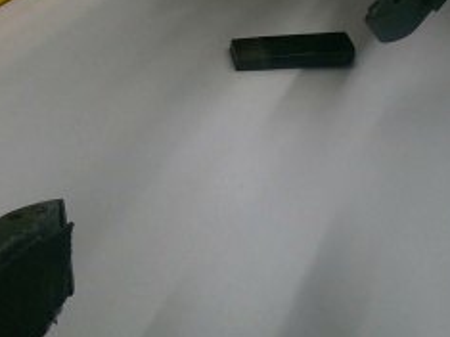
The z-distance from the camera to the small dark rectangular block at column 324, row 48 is 20.6 centimeters.
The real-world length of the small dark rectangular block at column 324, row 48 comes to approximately 6.1 centimeters.
